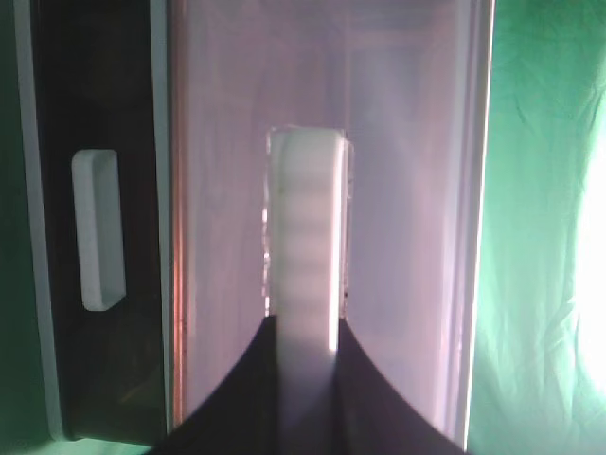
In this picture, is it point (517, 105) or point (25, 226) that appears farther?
point (517, 105)

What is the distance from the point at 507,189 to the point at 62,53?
41.3 cm

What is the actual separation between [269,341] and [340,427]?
0.077 ft

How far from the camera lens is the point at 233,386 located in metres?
0.082

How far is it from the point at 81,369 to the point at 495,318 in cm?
40.2

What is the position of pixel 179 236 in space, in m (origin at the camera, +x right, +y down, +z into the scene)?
(-0.083, 0.017, 0.306)

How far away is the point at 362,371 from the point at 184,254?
9.37 inches

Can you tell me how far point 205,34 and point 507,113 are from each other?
1.047 feet

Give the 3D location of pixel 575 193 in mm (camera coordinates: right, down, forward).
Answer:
(274, -17, 475)

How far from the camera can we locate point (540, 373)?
1.669 ft

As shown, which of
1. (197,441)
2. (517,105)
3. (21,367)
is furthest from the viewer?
(517,105)

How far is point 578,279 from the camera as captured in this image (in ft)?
1.601

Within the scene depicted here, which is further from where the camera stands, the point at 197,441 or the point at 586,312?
the point at 586,312

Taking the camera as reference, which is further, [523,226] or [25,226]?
[523,226]

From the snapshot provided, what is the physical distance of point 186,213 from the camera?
305 mm

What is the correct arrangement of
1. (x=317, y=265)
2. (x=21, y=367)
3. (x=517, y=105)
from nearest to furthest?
(x=317, y=265) → (x=21, y=367) → (x=517, y=105)

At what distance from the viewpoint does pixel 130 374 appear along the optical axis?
1.062ft

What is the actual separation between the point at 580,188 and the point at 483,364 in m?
0.212

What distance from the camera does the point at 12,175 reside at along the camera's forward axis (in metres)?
0.305

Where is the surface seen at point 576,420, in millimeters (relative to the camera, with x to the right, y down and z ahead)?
(297, 230, 512)

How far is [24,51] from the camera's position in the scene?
11.98 inches

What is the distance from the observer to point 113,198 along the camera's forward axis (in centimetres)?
30.4

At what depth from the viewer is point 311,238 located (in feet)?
0.314
